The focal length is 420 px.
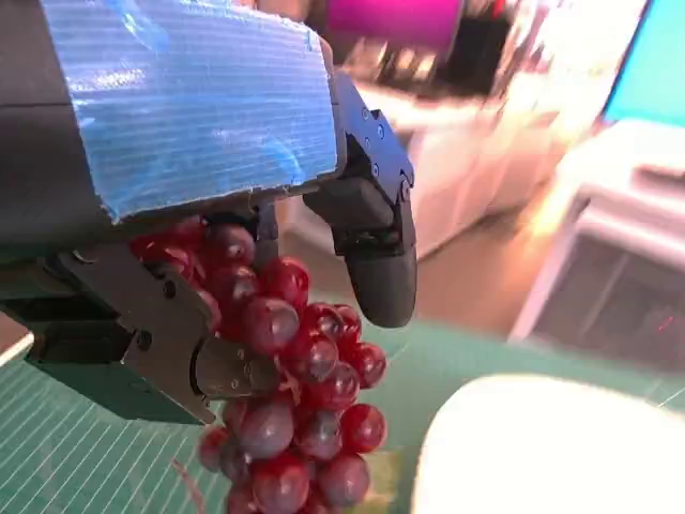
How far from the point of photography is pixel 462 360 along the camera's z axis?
414 millimetres

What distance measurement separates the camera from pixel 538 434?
0.292 meters

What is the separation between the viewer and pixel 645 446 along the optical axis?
0.924 feet

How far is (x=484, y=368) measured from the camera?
40.6cm

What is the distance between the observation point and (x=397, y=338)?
0.428m
